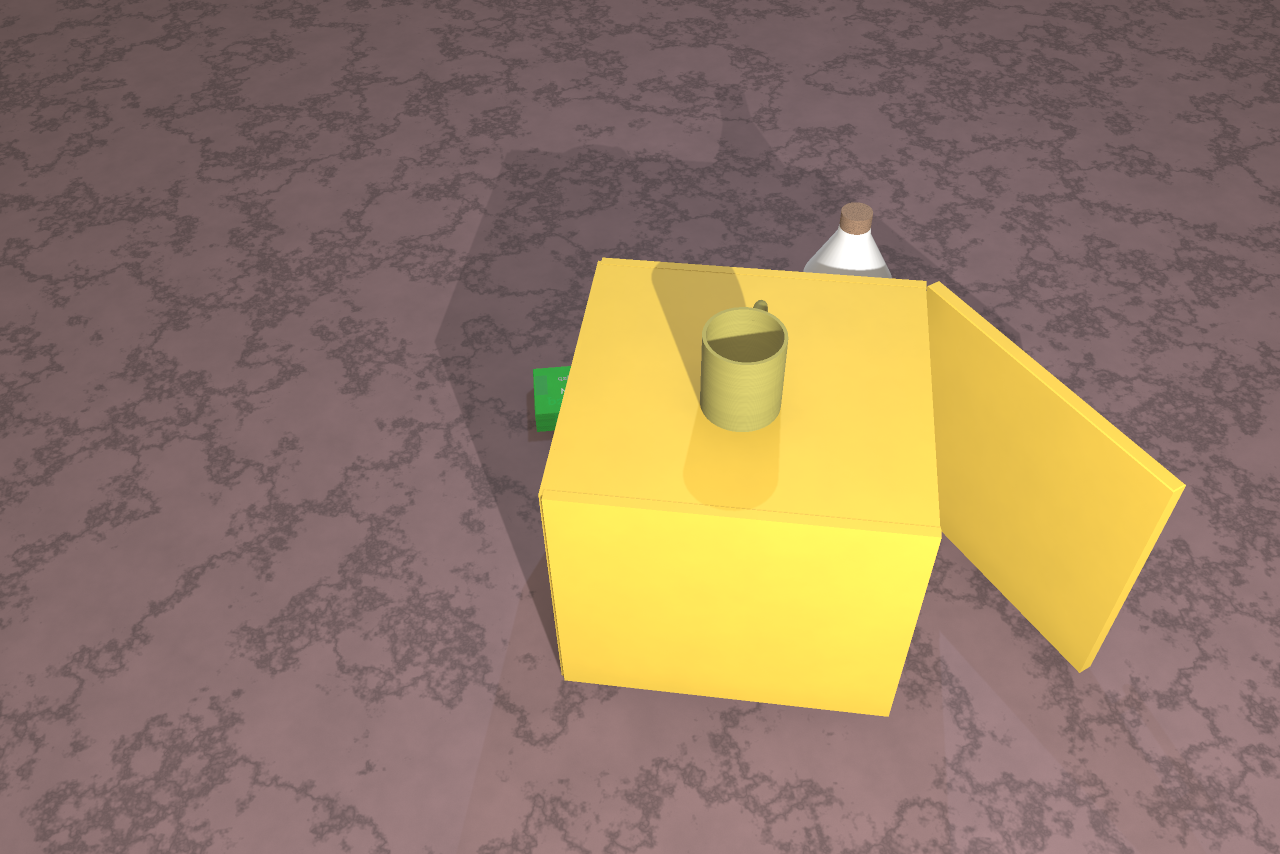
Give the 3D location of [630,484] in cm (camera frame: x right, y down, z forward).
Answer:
(-0.7, 4.5, 88.1)

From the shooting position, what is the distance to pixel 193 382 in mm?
1360

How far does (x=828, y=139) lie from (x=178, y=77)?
1.075 metres

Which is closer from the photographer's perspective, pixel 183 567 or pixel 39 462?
pixel 183 567

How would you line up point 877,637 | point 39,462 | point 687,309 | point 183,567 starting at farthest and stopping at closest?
point 39,462 → point 183,567 → point 687,309 → point 877,637

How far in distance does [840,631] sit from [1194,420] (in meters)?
0.608

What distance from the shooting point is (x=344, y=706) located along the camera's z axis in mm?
1057

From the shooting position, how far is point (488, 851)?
96.0 centimetres

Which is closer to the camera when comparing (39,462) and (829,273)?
(829,273)

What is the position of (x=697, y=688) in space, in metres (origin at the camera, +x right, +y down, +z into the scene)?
(0.054, 0.246, 1.050)

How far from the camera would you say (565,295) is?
57.49 inches

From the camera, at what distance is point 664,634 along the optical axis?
0.990m

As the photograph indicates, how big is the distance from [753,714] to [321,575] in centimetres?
46.7

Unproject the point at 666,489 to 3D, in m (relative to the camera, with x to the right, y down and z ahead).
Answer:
(0.021, 0.049, 0.877)

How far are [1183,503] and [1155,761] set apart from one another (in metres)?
0.322

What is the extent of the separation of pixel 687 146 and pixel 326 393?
0.687 m

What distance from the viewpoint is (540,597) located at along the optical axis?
3.733ft

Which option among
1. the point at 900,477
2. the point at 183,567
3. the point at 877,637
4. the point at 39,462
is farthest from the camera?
the point at 39,462

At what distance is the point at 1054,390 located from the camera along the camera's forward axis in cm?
94.5

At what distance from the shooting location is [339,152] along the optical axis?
169.7 centimetres

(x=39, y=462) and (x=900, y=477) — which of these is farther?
(x=39, y=462)

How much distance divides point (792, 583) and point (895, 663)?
0.142m

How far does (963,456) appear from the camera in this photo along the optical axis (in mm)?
1096
